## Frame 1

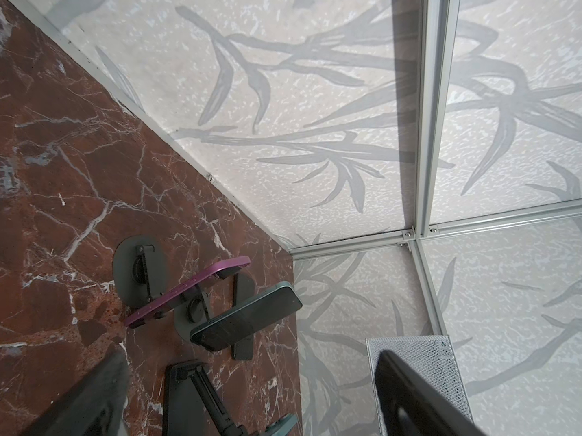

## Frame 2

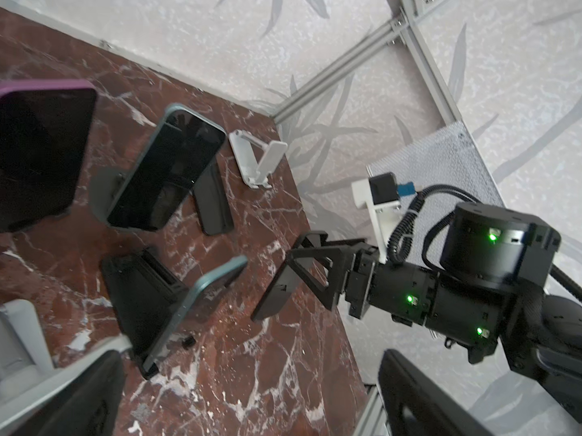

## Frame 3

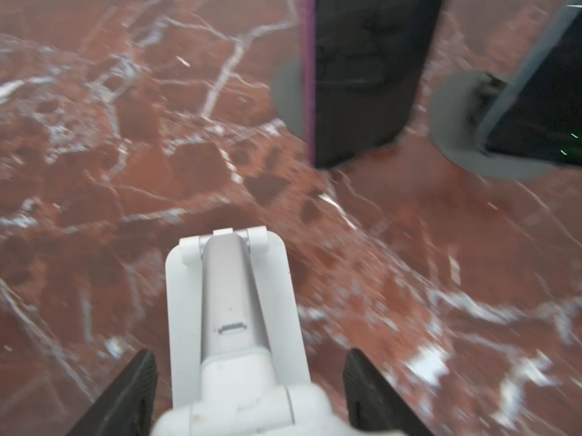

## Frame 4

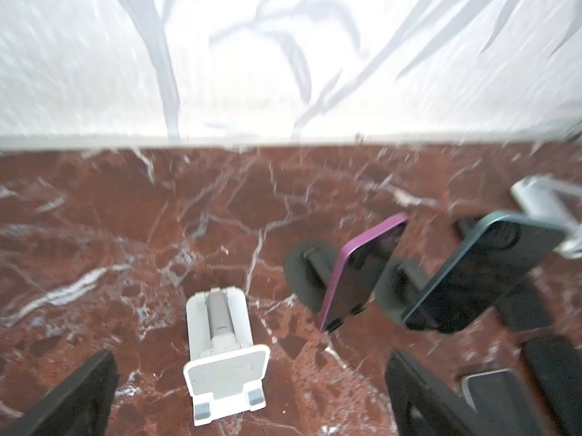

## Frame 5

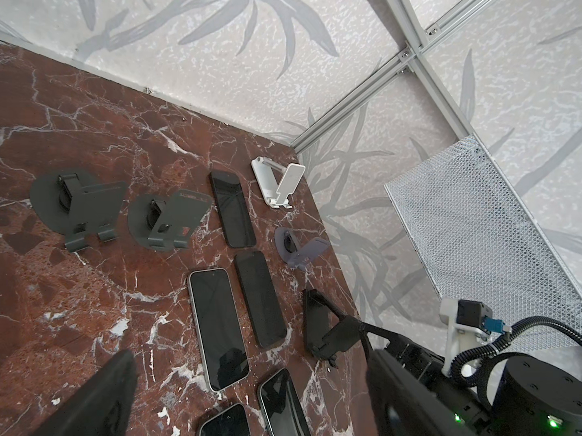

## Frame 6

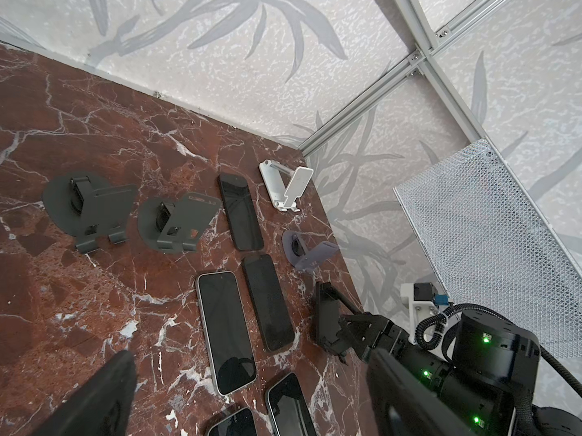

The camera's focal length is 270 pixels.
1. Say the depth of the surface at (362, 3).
About 53.4 cm.
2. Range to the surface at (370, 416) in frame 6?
The surface at (370, 416) in frame 6 sits about 56.0 cm away.
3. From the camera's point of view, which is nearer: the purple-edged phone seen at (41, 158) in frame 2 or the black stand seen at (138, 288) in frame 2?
That's the purple-edged phone.
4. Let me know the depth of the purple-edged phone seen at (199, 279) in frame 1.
The camera is 25.1 cm from the purple-edged phone seen at (199, 279) in frame 1.
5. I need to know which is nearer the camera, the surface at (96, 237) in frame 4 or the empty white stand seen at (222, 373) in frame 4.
The empty white stand seen at (222, 373) in frame 4, it seems.
